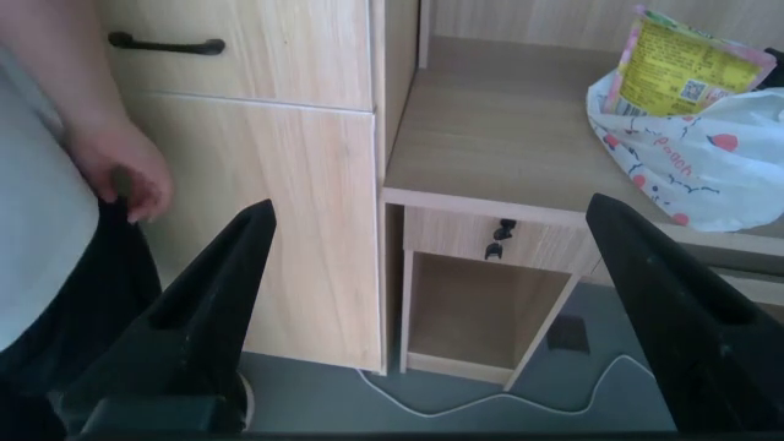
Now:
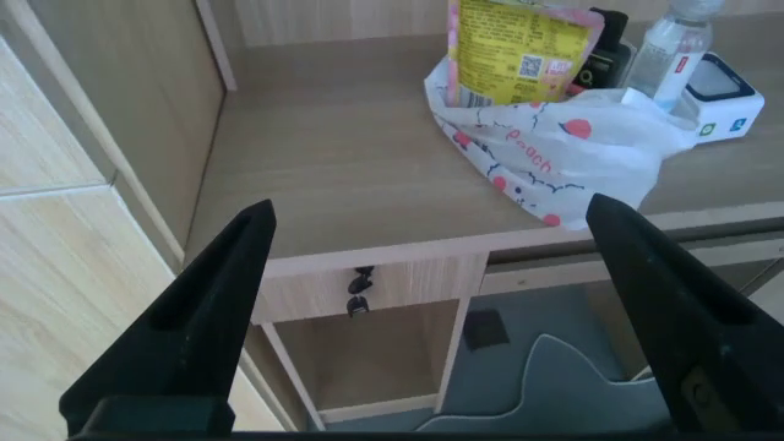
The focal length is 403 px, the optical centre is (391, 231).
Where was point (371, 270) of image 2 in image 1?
[514, 224]
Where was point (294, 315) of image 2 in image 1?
[437, 249]
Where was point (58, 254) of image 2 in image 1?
[315, 154]
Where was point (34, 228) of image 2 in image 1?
[313, 132]
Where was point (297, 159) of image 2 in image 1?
[470, 130]
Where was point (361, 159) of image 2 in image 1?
[522, 140]
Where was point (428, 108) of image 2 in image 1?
[585, 111]
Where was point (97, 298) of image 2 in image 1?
[319, 193]
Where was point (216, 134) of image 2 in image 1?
[409, 98]
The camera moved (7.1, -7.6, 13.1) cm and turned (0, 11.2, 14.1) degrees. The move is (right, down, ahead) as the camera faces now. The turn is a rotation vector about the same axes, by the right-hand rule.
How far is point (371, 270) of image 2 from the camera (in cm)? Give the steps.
In image 1: (514, 224)
Lens distortion: small
Corrected for the turn = (514, 224) rotated by (0, -11.2, -14.1) degrees = (427, 205)
Shift in y = 205 - 270 = -65 px
Pixels from centre = 205 - 231 = -26 px
Depth = (focal length * move down - pixels from centre * move ahead) / shift = (403 * (-7.6) - (-26) * 13.1) / (-65) = (-3062.8 - (-340.6)) / (-65) = -2722.2 / (-65) = 41.9 cm
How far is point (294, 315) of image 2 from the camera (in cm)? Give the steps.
In image 1: (437, 249)
Lens distortion: small
Corrected for the turn = (437, 249) rotated by (0, -11.2, -14.1) degrees = (362, 247)
Shift in x = 362 - 294 = 68 px
Pixels from centre = 362 - 391 = -29 px
Depth = (focal length * move right - pixels from centre * move ahead) / shift = (403 * 7.1 - (-29) * 13.1) / 68 = (2861.3 - (-379.9)) / 68 = 3241.2 / 68 = 47.7 cm
